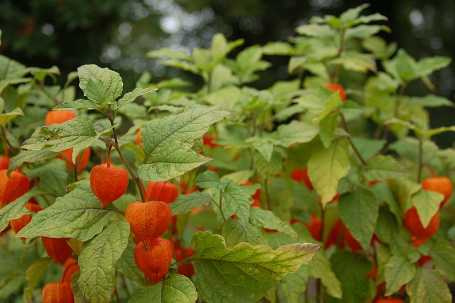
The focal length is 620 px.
Before I go further, how long is the green leaf at (x=70, y=217)? Answer in a sentence.
Answer:
It's 9.7 centimetres long.
Hey, how wide's the orange fruit pod at (x=148, y=219)? Tell me briefly.
Answer:
Just about 4.4 centimetres.
will need to grip the green leaf at (x=70, y=217), how wide is it
Answer in a sentence.
Answer:
That'd be about 4.8 centimetres.
